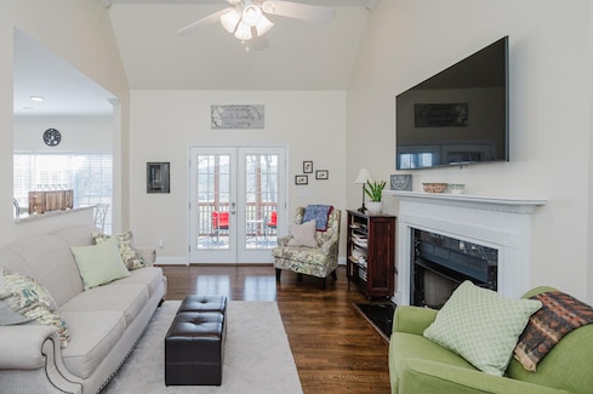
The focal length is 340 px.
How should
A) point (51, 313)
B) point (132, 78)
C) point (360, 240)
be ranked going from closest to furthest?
point (51, 313)
point (360, 240)
point (132, 78)

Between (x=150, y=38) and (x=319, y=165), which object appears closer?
(x=150, y=38)

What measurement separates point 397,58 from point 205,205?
3742 mm

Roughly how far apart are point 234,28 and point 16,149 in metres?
7.40

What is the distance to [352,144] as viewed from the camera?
5879 mm

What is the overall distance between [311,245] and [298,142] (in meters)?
1.97

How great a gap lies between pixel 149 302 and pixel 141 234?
2.96 m

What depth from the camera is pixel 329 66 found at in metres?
5.75

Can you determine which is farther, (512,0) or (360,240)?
(360,240)

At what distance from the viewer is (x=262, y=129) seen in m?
6.05

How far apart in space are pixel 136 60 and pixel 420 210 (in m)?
4.71

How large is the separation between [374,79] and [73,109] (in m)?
5.46

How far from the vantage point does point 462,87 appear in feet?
9.30

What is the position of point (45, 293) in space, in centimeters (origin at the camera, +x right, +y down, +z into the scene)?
(-157, 61, 200)

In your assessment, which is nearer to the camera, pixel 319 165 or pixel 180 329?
pixel 180 329

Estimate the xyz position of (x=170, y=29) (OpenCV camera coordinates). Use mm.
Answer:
(-1870, -2457, 4963)

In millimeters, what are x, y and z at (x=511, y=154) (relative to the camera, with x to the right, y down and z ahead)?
(1453, -288, 2522)

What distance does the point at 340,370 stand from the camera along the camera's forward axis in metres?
2.63

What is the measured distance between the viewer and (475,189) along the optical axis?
9.48 ft

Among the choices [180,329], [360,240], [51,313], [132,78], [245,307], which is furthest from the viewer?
[132,78]

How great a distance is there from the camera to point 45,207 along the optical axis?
3427 mm

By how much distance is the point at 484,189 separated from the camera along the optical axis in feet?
9.15

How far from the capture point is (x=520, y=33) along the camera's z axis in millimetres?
2457
